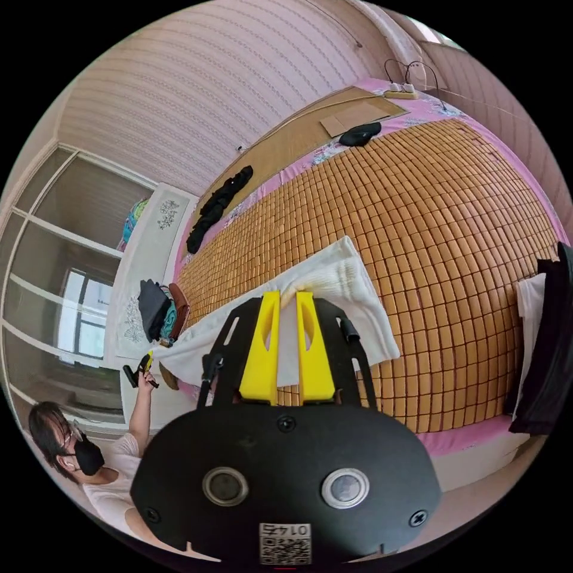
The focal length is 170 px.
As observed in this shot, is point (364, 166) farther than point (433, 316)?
Yes

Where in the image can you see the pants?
(340, 286)

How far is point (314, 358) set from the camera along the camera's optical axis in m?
0.072

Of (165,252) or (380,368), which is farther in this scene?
(165,252)

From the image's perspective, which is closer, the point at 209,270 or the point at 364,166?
the point at 364,166

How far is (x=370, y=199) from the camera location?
1.193 ft

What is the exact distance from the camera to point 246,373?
66 millimetres

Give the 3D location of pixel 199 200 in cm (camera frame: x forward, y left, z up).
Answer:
(158.6, 99.1, 103.5)

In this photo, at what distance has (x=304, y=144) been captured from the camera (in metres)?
0.632

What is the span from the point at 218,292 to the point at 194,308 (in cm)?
26.0

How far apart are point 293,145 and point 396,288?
2.928 feet

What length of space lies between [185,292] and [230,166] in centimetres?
124.9

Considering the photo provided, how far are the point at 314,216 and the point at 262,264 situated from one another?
0.760 feet

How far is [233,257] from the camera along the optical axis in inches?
27.66

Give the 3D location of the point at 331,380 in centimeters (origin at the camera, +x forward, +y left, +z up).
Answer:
(6.2, -1.8, -3.6)

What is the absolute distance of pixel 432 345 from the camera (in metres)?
0.217

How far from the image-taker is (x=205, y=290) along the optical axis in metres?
0.795

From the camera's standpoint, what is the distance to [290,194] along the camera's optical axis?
56.9 centimetres

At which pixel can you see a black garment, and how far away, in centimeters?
(218, 206), 94.9 centimeters
